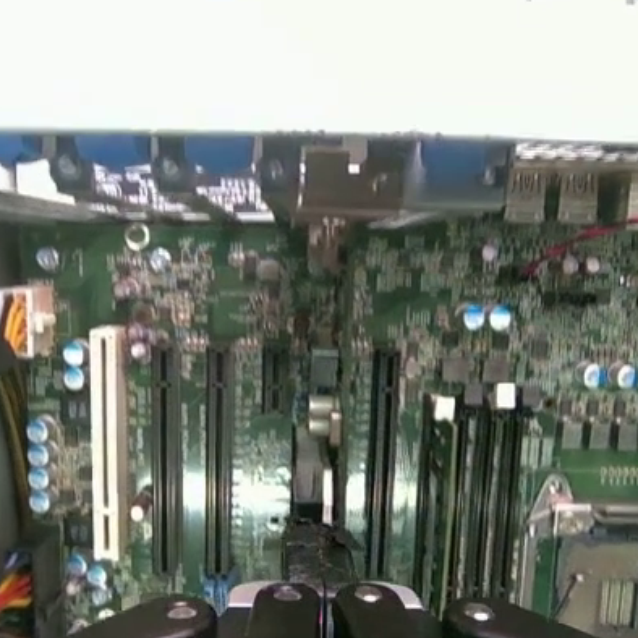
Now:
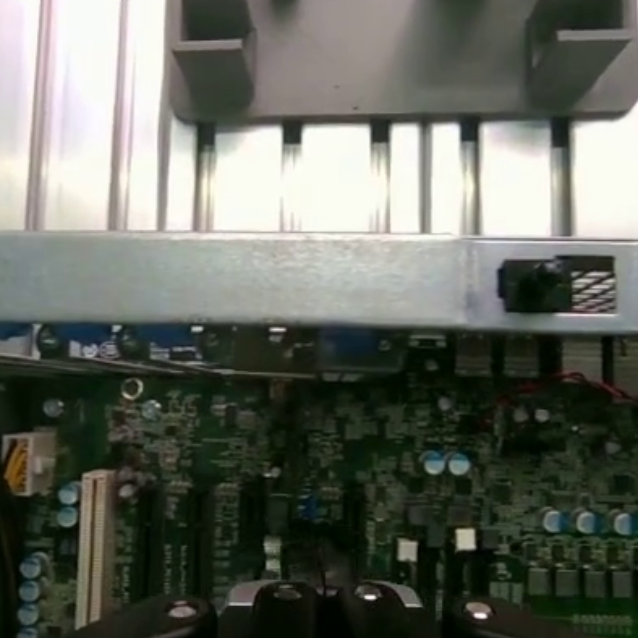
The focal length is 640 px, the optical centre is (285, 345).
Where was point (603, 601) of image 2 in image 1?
[633, 454]
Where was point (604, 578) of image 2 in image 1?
[637, 432]
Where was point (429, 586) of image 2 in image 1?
[460, 444]
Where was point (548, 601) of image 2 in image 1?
[579, 455]
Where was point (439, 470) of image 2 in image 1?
[478, 324]
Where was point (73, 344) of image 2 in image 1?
[98, 171]
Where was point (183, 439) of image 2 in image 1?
[197, 293]
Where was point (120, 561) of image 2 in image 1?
[133, 422]
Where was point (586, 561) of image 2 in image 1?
[620, 415]
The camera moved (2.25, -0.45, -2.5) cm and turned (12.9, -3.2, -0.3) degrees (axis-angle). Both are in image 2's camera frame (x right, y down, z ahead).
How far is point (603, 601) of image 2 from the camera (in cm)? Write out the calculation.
Same point in image 1: (633, 454)
Lens distortion: small
With the camera's turn undone = (633, 454) rotated by (-12.9, 3.2, 0.3) degrees = (706, 620)
Disparity in x = 706 - 603 = 103 px
Pixels from centre = 706 - 285 = 421 px
Depth = (focal length · move right - pixels from centre · move ahead) / disparity = (640 · 2.25 - 421 · (-2.5)) / 103 = (1440 - (-1052.5)) / 103 = 2492.5 / 103 = 24.2 cm
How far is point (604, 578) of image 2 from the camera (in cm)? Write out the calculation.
Same point in image 1: (637, 432)
Lens distortion: small
With the camera's turn undone = (637, 432) rotated by (-12.9, 3.2, 0.3) degrees = (708, 594)
Disparity in x = 708 - 604 = 104 px
Pixels from centre = 708 - 285 = 423 px
Depth = (focal length · move right - pixels from centre · move ahead) / disparity = (640 · 2.25 - 423 · (-2.5)) / 104 = (1440 - (-1057.5)) / 104 = 2497.5 / 104 = 24.0 cm
